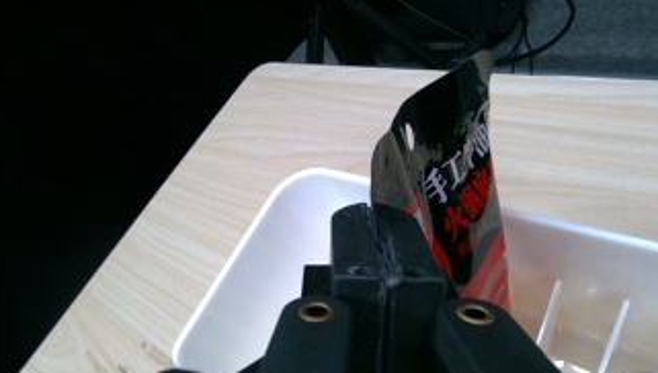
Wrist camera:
| the surface at 347,232 depth value | 9 cm |
| closest to lens, the surface at 363,154 or the surface at 400,304 | the surface at 400,304 |
| distance the surface at 380,353 to the surface at 400,304 | 1 cm |
| depth of the surface at 589,369 | 21 cm |
| foreground pick, the surface at 380,353 vs the surface at 591,210 | the surface at 380,353 |
| Distance (the surface at 591,210, the surface at 636,316) | 9 cm |
| depth reading for the surface at 636,316 | 18 cm |
